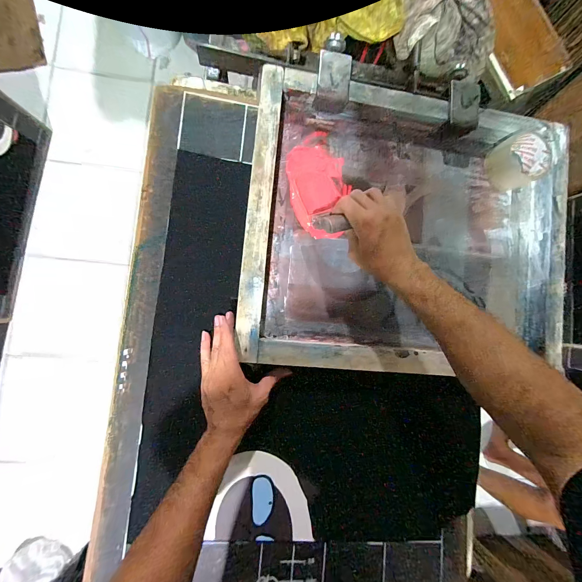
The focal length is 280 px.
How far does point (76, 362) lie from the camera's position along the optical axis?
1375 mm

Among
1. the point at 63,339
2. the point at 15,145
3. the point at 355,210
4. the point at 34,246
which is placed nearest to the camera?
the point at 355,210

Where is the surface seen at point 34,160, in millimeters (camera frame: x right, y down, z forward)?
(-1015, -514, 1100)

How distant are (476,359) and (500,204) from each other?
1.250 ft

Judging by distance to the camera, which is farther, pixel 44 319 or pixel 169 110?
pixel 44 319

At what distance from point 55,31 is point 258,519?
74.99 inches

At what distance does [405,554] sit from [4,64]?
2.05 meters

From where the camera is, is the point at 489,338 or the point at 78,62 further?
the point at 78,62

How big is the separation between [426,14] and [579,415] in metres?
0.63

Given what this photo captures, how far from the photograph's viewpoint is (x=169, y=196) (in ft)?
1.47

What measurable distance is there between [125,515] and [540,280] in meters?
0.79

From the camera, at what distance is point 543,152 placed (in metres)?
0.49

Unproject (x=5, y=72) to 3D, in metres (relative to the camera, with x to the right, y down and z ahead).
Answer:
(-1.160, -0.888, 1.133)

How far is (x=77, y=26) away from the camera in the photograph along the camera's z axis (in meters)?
1.19

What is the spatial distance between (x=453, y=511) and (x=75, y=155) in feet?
5.56

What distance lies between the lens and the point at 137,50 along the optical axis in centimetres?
121.5

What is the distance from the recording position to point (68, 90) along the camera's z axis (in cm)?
113.9

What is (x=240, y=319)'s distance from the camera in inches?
16.24

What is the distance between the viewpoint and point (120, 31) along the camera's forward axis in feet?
3.88

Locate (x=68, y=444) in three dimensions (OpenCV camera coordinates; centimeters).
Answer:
(-107.8, 74.4, 134.9)

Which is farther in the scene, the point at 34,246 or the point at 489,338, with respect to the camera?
the point at 34,246

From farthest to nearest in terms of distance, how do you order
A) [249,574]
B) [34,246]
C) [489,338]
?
[34,246] → [249,574] → [489,338]

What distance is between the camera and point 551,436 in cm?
25.8
